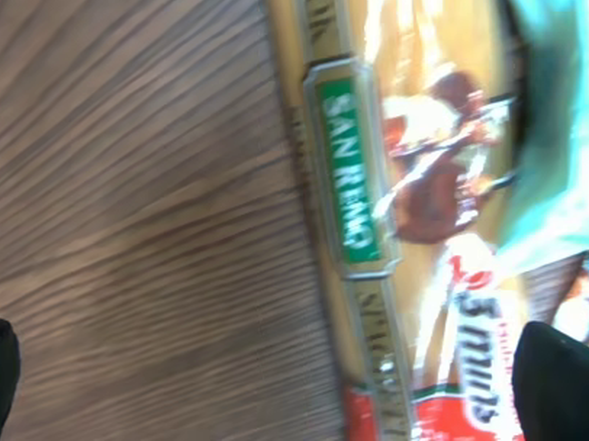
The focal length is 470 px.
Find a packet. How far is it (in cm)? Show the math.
Position in the image: (393, 44)
Edge pixels: (306, 193), (507, 155)
Size in the image = √((507 − 306)² + (193 − 155)²) = 205 px
Actual size ≈ 7.2 cm
Distance from the camera = focal length × actual size ÷ size in the image = 470 × 7.2 ÷ 205 = 16.5 cm
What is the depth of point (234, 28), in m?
0.198
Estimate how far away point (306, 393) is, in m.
0.229
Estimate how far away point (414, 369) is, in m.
0.179
